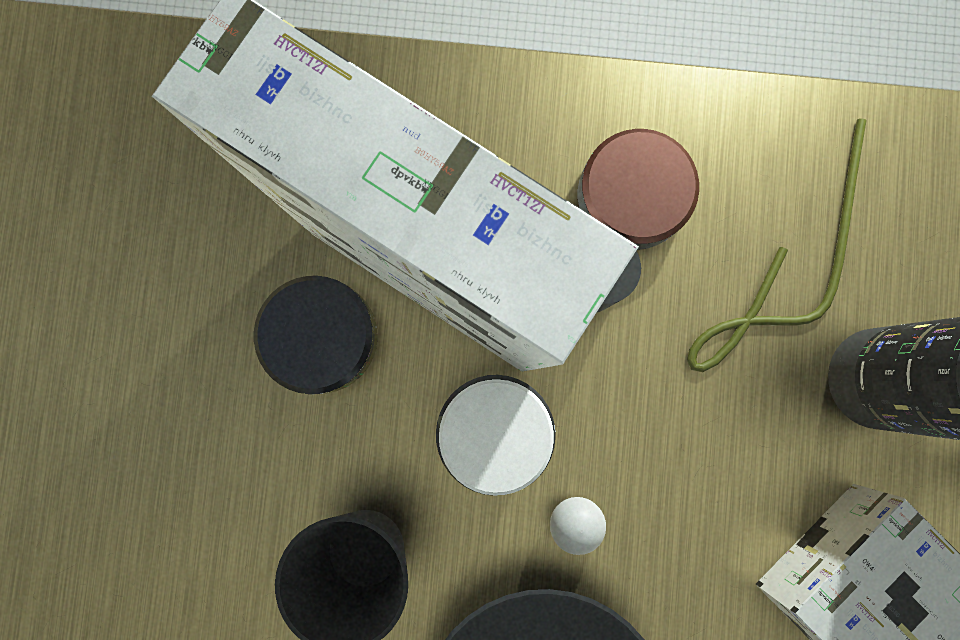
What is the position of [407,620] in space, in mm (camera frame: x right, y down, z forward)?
(-53, 220, 543)

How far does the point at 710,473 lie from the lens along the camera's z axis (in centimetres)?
55.1

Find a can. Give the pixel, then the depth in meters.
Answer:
(315,335), 0.524 meters

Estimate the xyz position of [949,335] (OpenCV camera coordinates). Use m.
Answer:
(0.271, 0.009, 0.427)

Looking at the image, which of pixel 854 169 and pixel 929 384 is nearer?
pixel 929 384

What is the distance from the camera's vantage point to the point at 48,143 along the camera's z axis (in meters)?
0.571

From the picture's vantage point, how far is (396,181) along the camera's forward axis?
0.931ft

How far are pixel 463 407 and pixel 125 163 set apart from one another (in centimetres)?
34.4

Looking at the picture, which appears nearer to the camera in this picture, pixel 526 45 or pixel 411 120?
pixel 411 120

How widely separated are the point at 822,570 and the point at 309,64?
444 mm

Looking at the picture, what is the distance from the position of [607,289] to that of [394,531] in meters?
0.290

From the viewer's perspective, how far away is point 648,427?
1.816ft

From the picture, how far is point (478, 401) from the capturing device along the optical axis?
429 millimetres

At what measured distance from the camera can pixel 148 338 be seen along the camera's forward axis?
55.9 centimetres

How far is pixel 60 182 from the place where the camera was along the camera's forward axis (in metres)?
0.569

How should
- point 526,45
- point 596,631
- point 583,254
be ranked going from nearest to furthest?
point 583,254
point 596,631
point 526,45

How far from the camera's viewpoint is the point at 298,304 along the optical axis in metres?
0.526

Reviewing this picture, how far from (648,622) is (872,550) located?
16.2cm
